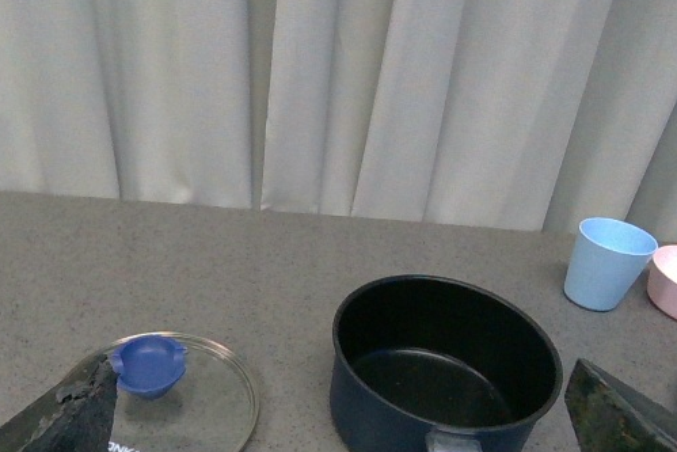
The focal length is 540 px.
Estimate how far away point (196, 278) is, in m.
0.60
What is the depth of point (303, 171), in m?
0.70
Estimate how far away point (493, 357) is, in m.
0.46
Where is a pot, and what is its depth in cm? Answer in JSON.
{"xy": [445, 372], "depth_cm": 48.1}
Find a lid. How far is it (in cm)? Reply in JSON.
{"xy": [186, 403], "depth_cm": 44.2}
